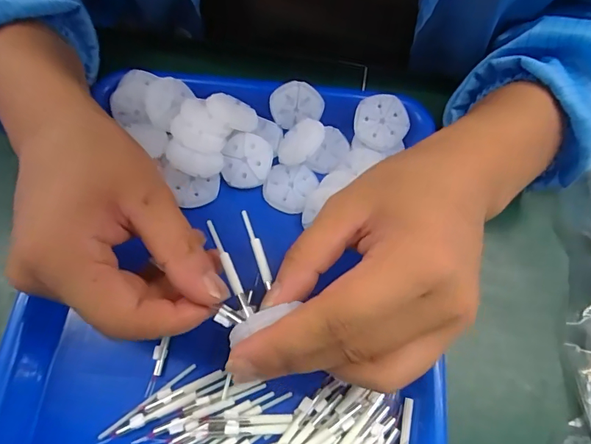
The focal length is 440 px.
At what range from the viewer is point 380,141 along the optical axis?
0.312 metres

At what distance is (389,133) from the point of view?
0.311 meters

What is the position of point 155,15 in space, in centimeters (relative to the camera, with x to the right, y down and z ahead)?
(-10.9, -16.2, 34.1)

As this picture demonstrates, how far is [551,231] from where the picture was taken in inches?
12.44

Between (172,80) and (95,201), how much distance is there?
0.145 m

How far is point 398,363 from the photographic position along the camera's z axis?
0.199 meters

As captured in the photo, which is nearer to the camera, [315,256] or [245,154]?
[315,256]

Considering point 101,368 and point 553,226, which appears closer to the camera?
point 101,368

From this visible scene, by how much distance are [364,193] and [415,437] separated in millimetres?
141

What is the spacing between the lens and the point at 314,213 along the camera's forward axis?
0.292 metres

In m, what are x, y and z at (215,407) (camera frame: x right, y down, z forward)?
(-0.046, 0.108, 0.254)

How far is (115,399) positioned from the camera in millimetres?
254

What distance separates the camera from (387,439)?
24.7cm

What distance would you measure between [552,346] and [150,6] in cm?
37.0

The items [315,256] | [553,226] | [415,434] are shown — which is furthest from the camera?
[553,226]

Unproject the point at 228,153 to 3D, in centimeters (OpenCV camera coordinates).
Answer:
(-4.7, -4.8, 30.5)

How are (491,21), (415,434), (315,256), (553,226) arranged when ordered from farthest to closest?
(553,226) → (491,21) → (415,434) → (315,256)

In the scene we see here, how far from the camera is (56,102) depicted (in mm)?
226

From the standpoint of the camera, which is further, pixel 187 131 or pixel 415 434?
pixel 187 131

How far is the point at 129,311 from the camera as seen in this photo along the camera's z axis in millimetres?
187

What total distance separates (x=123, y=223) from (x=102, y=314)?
46mm

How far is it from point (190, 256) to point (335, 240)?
0.068 m

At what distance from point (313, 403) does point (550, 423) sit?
5.81 inches
